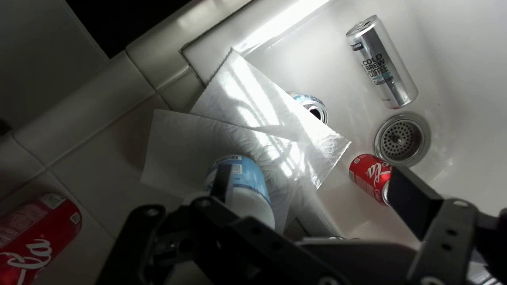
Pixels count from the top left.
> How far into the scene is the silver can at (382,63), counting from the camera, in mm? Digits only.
475
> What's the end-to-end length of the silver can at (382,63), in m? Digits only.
0.165
